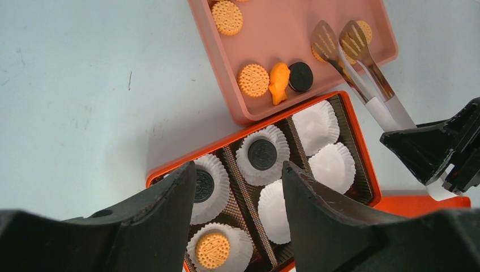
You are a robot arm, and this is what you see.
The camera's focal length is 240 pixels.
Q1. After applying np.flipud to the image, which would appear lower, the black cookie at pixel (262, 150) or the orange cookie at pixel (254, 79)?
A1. the orange cookie

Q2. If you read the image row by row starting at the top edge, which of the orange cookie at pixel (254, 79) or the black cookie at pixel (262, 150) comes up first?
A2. the orange cookie

